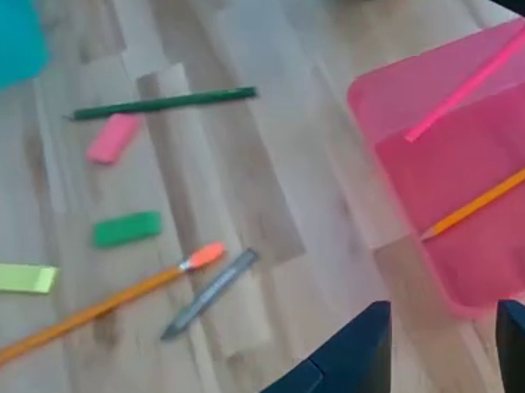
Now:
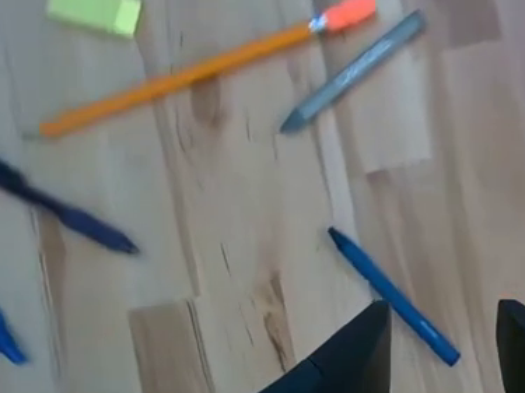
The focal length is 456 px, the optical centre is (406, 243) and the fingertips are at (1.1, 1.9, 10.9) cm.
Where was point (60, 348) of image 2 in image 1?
out of view
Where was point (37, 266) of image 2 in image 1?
out of view
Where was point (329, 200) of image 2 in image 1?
[200, 382]
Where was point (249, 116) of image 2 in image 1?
[139, 333]
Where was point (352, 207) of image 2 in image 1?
[217, 384]
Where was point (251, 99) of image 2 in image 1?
[140, 322]
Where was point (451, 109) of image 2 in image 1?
[280, 304]
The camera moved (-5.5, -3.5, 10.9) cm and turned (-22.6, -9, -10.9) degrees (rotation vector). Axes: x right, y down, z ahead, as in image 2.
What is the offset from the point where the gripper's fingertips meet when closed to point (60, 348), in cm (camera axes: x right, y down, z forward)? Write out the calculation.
Same point in image 1: out of view, so can't triangulate
Estimated depth ≈ 24.4 cm
Right of the camera ≈ -18.8 cm
Down from the camera ≈ 5.7 cm
Offset = (right, down, depth) − fingertips = (-18.8, 5.7, 24.4) − (1.1, 1.9, 10.9) = (-19.9, 3.8, 13.5) cm
Between the fingers? no
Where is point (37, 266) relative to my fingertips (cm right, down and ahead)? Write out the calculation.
Same point in image 1: out of view, so can't triangulate
Estimated depth ≈ 24.6 cm
Right of the camera ≈ -20.2 cm
Down from the camera ≈ 1.3 cm
Offset = (right, down, depth) − fingertips = (-20.2, 1.3, 24.6) − (1.1, 1.9, 10.9) = (-21.3, -0.6, 13.7) cm
Between the fingers? no
